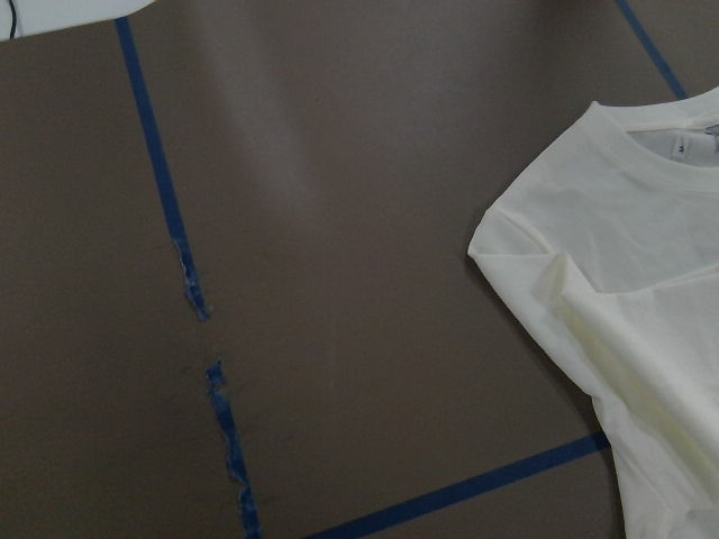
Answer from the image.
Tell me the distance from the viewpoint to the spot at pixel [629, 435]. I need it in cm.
31.2 centimetres

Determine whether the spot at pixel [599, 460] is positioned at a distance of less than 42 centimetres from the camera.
yep

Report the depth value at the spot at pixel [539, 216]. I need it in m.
0.360 metres

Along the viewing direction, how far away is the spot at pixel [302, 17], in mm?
409 millimetres

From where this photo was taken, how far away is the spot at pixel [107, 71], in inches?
15.0 inches

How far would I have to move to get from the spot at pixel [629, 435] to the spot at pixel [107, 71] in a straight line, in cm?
42.8 centimetres

